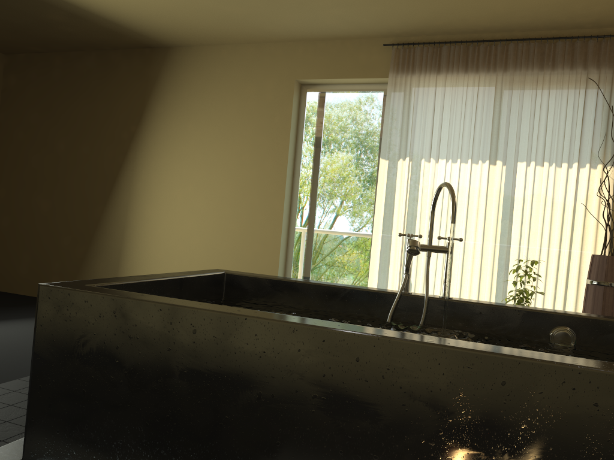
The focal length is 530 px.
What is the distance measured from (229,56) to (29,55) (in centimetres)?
251

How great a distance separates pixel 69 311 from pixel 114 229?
4.08 m

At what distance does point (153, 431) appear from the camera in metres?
1.42

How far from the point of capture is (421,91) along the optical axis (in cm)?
436

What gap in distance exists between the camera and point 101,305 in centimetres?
150

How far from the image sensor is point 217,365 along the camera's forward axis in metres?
1.37

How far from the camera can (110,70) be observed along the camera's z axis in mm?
5507

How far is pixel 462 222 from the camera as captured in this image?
4.20 metres

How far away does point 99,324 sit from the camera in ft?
4.91

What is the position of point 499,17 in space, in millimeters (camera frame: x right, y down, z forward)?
(1425, -1511, 3930)

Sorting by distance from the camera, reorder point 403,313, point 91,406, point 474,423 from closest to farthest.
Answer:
point 474,423
point 91,406
point 403,313

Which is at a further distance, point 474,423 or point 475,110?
point 475,110

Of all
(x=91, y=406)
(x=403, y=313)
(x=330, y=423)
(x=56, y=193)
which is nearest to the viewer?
(x=330, y=423)

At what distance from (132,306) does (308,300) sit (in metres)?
0.99

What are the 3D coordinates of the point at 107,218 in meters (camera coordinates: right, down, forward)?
(-2.04, -0.03, 5.44)

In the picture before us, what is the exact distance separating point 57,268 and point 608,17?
5.49 metres

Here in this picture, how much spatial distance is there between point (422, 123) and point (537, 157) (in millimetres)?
922

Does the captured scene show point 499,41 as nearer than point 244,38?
Yes

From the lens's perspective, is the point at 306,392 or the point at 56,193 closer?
the point at 306,392

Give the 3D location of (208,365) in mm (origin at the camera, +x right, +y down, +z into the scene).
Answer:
(-255, 372, 1374)

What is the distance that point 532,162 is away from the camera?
4060 mm

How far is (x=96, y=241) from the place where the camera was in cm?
547

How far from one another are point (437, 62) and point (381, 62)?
1.57ft
